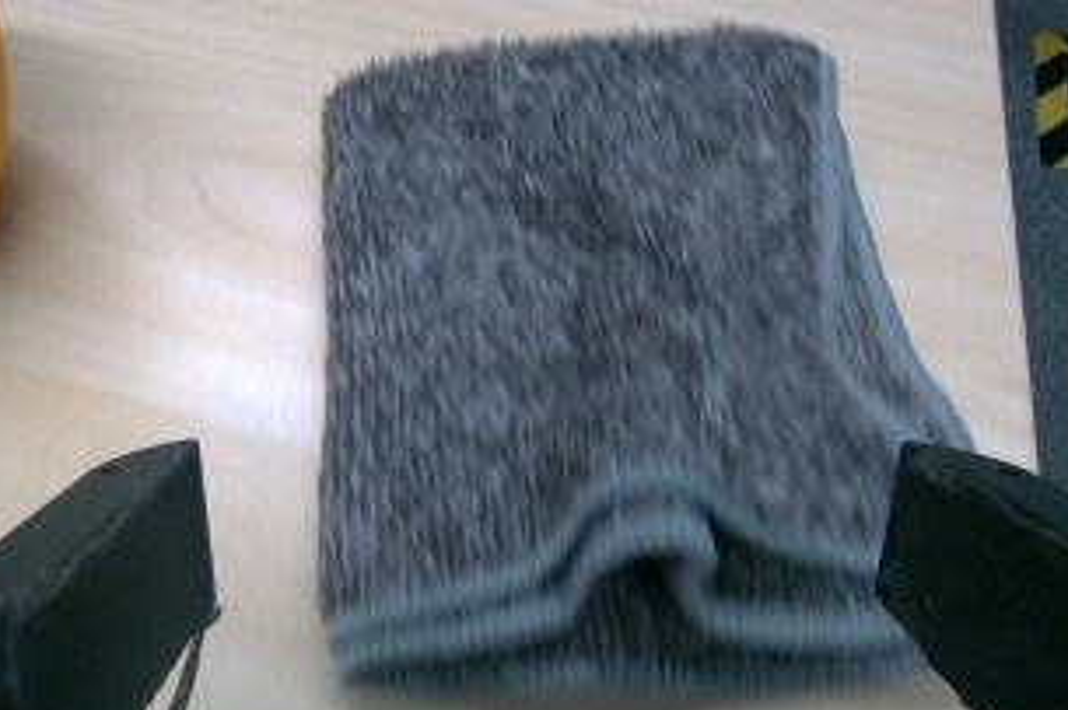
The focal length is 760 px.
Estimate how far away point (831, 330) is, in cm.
16.0
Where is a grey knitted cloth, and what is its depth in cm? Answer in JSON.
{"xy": [632, 396], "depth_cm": 13.4}
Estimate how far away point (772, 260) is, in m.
0.160
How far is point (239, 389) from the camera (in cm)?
17.0
